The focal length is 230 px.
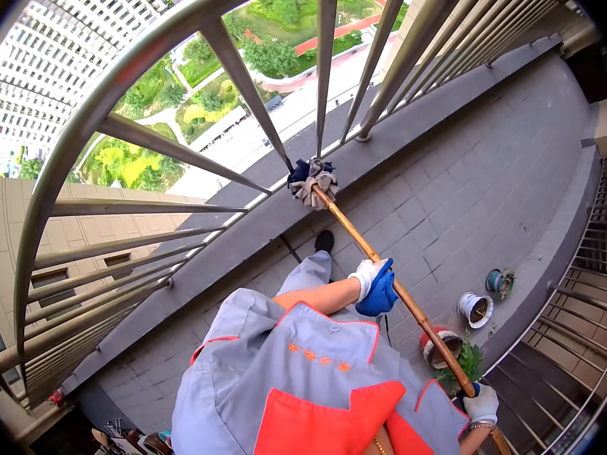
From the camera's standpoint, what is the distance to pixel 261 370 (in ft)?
0.62

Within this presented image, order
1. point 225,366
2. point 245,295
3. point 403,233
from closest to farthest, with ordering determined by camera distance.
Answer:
point 225,366
point 245,295
point 403,233

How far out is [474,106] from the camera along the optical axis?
1107 millimetres

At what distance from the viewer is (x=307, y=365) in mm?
231

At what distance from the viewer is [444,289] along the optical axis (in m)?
1.27

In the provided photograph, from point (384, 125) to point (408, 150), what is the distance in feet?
1.14

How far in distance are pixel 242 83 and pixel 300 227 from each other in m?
1.10

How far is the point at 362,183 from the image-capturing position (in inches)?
51.27

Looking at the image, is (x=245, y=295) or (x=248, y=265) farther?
(x=248, y=265)

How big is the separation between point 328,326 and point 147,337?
181.4 cm

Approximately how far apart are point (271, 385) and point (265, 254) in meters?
1.17

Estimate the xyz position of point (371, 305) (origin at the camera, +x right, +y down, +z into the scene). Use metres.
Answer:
(0.158, 0.181, 0.502)

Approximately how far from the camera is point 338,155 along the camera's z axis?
0.97m

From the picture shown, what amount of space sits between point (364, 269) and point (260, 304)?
0.27 meters

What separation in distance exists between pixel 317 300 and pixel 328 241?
884mm

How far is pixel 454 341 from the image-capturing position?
1.08 metres

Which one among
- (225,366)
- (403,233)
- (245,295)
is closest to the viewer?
(225,366)

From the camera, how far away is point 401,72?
1.460ft

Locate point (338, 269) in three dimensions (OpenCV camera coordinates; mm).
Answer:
(198, 237, 1298)

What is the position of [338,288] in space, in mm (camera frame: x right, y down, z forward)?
(72, 126, 467)

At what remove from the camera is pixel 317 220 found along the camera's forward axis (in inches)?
51.17

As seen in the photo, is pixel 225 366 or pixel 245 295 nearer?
pixel 225 366
